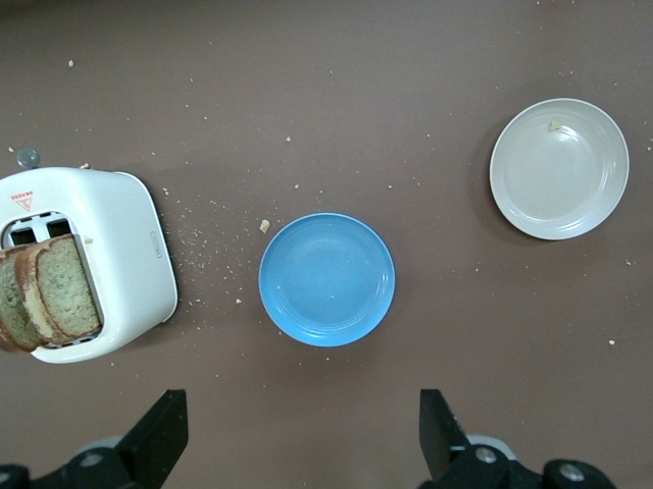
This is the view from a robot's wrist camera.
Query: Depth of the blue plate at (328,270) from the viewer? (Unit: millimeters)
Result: 589
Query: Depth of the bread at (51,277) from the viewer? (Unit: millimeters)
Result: 392
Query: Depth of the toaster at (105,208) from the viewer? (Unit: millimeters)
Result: 452
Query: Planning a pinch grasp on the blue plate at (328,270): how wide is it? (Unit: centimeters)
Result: 19.6
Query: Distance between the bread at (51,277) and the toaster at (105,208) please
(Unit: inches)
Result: 3.9
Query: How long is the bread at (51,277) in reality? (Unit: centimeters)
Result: 10.6
